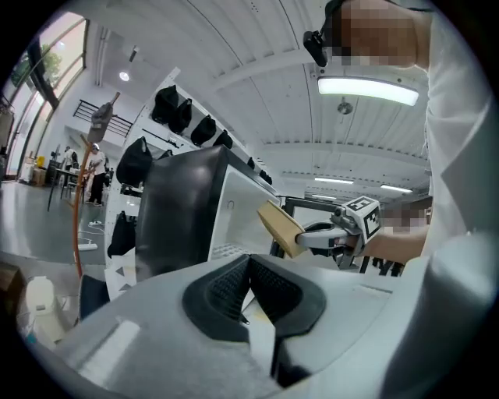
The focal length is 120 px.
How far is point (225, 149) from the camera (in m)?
0.164
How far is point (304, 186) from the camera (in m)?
4.493
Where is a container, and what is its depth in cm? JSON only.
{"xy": [280, 228], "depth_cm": 25.4}
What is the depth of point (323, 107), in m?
1.422
